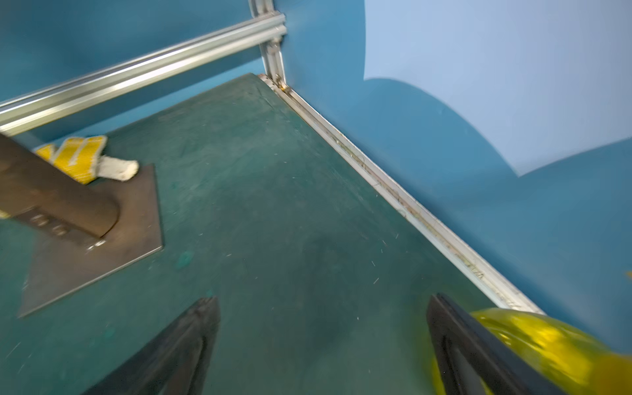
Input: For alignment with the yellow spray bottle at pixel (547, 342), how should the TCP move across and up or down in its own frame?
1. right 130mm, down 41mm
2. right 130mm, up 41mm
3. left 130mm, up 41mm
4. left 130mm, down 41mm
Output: 1
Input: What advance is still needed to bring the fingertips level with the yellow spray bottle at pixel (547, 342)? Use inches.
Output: 0.6in.
